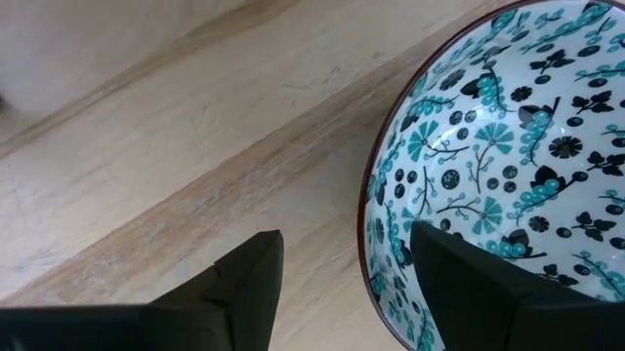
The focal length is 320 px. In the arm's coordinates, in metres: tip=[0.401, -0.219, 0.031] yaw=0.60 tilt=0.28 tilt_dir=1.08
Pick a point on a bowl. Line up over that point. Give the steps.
Bowl: at (495, 165)
Going straight down, the gripper lands at: (318, 203)
Offset right in the picture ≈ 0.068 m
Offset up in the picture ≈ 0.019 m
Picture right, in the arm's axes = (cos(yaw), sin(yaw)) = (cos(0.60), sin(0.60)) = (0.825, 0.565)
Picture up, in the arm's axes = (-sin(yaw), cos(yaw)) = (-0.565, 0.825)
Move = offset right × picture right + offset up × picture up = 0.068 × (0.825, 0.565) + 0.019 × (-0.565, 0.825) = (0.045, 0.054) m
New position = tip + move = (0.401, -0.219) + (0.045, 0.054) = (0.446, -0.165) m
Distance to move = √(0.045² + 0.054²) = 0.070 m
Lined up before the move (within 0.02 m)? 0.070 ≥ 0.02, so no
